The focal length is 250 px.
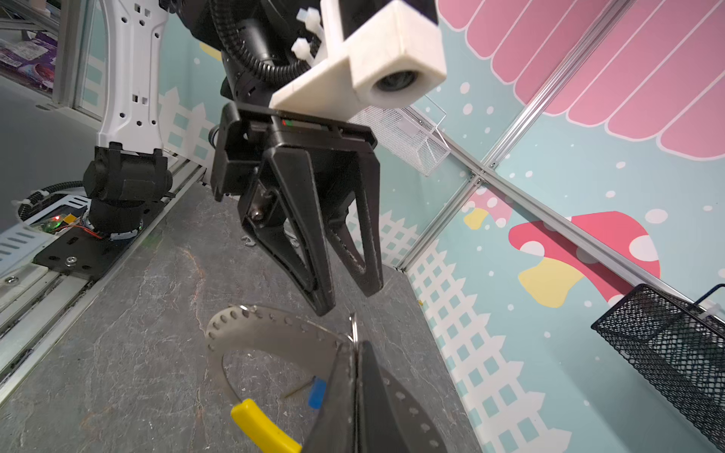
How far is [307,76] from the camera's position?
0.126m

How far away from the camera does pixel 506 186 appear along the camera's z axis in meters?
0.720

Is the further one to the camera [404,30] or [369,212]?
[369,212]

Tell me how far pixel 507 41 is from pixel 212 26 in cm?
75.7

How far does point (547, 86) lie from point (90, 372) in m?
1.076

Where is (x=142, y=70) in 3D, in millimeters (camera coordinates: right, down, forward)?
(-292, -187, 346)

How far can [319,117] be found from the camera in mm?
160

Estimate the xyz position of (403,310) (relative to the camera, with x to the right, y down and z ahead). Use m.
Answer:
(0.134, 0.251, 0.725)

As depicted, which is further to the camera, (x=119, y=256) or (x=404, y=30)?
(x=119, y=256)

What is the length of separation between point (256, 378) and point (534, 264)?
0.631m

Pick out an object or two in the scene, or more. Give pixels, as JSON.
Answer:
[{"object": "keyring", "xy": [354, 325]}]

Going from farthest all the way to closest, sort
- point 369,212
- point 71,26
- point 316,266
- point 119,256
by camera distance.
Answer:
point 71,26 > point 119,256 > point 369,212 > point 316,266

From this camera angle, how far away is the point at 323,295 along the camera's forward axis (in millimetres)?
129

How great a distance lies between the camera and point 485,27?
647 mm

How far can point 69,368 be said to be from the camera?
0.275 m

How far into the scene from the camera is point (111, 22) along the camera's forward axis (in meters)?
0.320

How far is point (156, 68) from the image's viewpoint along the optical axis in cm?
35.8

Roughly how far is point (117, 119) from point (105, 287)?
0.704 feet
